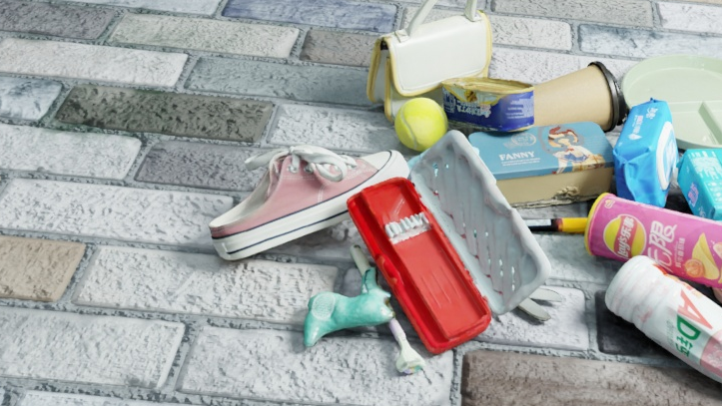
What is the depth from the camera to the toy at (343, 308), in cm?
91.7
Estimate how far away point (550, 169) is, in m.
1.063
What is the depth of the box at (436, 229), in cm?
93.4
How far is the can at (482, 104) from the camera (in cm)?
112.3
